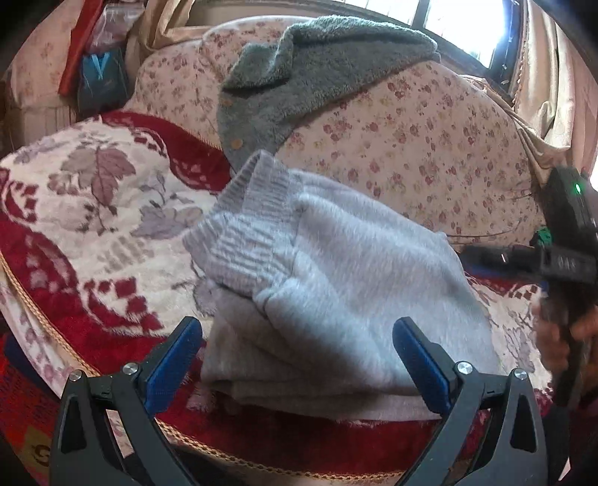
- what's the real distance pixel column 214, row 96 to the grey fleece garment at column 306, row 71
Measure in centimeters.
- 23.9cm
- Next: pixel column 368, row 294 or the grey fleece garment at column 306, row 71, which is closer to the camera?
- pixel column 368, row 294
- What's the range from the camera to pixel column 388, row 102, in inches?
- 17.9in
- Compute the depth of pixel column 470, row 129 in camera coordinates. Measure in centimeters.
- 44.7cm
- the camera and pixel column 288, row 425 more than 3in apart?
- yes
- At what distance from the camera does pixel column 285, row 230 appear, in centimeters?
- 16.0cm
